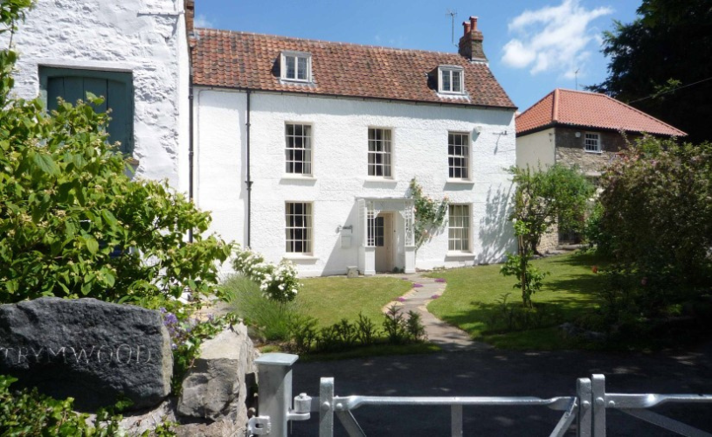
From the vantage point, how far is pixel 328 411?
3.00m

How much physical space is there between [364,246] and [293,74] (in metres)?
6.32

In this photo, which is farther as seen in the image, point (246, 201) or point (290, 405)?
point (246, 201)

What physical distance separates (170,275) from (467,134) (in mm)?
18117

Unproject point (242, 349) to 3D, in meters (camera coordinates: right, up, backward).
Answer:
(-0.78, -0.90, -3.81)

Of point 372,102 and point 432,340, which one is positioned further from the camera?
point 372,102

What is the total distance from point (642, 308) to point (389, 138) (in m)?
12.0

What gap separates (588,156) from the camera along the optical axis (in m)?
24.8

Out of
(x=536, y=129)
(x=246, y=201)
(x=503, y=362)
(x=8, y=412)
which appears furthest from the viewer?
(x=536, y=129)

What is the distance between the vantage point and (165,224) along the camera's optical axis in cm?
427

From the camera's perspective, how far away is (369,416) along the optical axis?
543cm

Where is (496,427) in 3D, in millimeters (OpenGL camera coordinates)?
(1317, -1959, -5195)

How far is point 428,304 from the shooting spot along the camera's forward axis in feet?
42.0

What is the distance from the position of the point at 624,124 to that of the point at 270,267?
20.3 metres

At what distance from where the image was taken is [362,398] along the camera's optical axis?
2971 millimetres

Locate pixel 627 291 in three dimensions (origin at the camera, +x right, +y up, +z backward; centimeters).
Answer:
(493, -132, -1006)

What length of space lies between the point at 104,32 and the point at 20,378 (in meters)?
6.95

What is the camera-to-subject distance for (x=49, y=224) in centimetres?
359

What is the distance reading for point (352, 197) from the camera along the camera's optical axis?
63.2 ft

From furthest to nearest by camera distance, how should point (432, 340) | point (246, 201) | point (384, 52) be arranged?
point (384, 52), point (246, 201), point (432, 340)

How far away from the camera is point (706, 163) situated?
10891 mm

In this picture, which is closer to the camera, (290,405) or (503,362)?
(290,405)

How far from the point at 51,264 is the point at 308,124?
1574 cm
